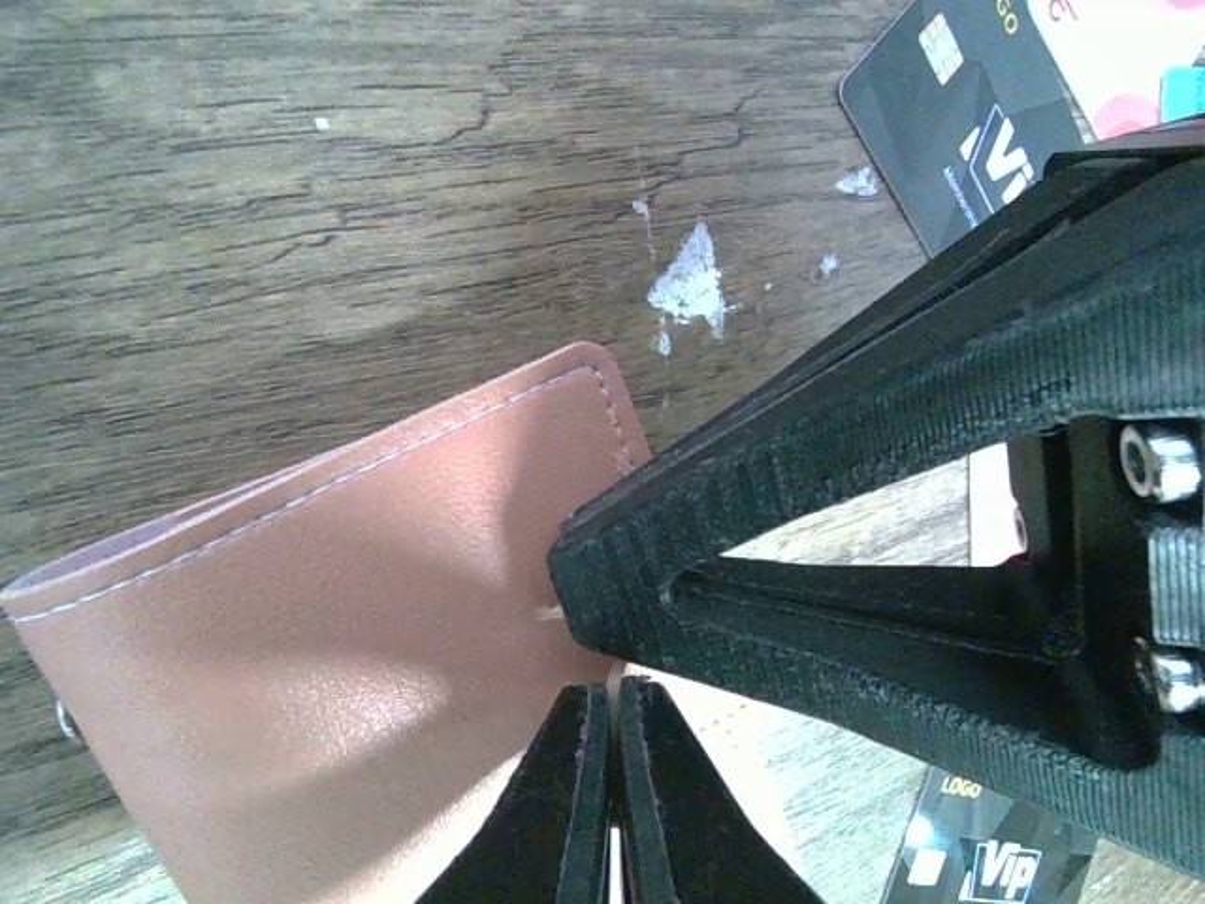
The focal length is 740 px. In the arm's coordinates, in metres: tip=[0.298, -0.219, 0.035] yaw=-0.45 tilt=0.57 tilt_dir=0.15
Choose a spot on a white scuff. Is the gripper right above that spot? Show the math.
White scuff: at (684, 292)
Spot straight below the gripper: (534, 655)
Gap right in the image: about 0.028 m
Gap up in the image: about 0.058 m
Image right, in the arm's axes = (cos(yaw), sin(yaw)) = (cos(-0.45), sin(-0.45)) = (0.900, -0.435)
Image up, in the arm's axes = (-sin(yaw), cos(yaw)) = (0.435, 0.900)
Move = gap right * image right + gap up * image up = 0.028 * (0.900, -0.435) + 0.058 * (0.435, 0.900) = (0.050, 0.040) m
New position = tip + move = (0.298, -0.219) + (0.050, 0.040) = (0.348, -0.179) m
Length of the move = sqrt(0.050^2 + 0.040^2) = 0.064 m
Lined up (within 0.02 m)? 0.064 >= 0.02, so no
